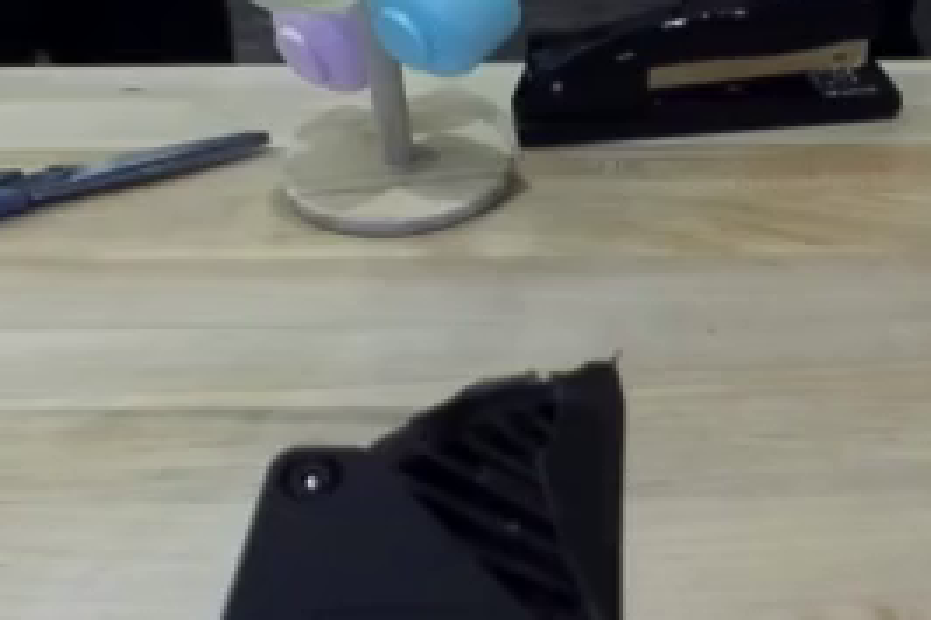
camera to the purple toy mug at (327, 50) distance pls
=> about 51.2 centimetres
